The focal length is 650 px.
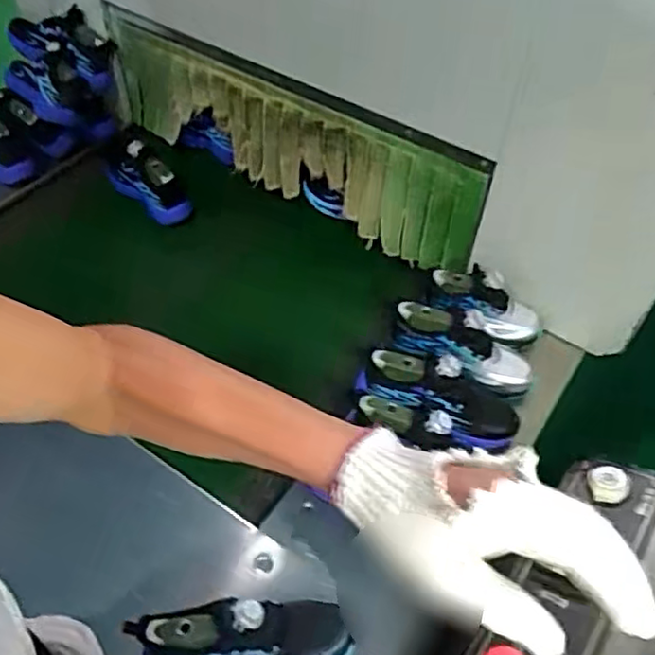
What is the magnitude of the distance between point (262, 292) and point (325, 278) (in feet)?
0.419

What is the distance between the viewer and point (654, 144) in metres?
0.768

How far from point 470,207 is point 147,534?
0.649 metres

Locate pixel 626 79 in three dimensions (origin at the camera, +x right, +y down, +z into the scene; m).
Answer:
(0.335, -0.278, 0.733)

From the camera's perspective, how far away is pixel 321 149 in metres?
1.095

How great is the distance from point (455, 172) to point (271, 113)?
13.79 inches

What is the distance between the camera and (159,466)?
0.877 m

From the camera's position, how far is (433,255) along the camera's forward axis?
108.5 cm

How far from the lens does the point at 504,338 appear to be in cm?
100.8

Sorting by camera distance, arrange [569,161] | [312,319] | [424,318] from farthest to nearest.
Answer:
[312,319] > [424,318] > [569,161]

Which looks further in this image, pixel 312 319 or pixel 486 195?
pixel 312 319

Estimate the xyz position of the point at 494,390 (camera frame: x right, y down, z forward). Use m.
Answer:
(0.237, 0.089, 0.927)

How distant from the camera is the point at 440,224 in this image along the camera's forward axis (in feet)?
3.428

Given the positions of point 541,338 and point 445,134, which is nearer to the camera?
point 445,134

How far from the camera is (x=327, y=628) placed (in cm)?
72.3

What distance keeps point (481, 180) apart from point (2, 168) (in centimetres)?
87.7

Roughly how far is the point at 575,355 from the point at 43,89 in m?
1.055

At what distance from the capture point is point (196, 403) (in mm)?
438

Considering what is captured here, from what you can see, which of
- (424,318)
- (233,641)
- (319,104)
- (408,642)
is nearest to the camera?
(233,641)

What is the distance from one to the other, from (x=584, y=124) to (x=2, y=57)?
3.466 ft

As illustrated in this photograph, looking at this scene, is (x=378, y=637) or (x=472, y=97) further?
(x=472, y=97)

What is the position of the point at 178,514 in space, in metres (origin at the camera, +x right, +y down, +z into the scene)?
(-0.190, 0.239, 0.834)

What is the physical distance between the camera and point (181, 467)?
89.6cm
